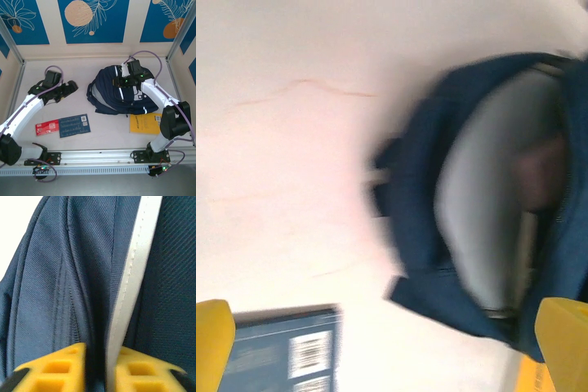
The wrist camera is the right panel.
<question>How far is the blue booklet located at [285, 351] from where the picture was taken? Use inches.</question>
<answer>Maybe 10.0 in.</answer>
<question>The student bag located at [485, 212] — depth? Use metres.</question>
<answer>Maybe 0.312 m.</answer>
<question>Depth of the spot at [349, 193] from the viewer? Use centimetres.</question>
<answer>The spot at [349, 193] sits about 29.2 cm away.</answer>
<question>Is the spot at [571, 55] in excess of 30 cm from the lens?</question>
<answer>Yep.</answer>
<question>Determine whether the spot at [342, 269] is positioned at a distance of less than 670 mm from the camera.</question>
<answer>Yep.</answer>
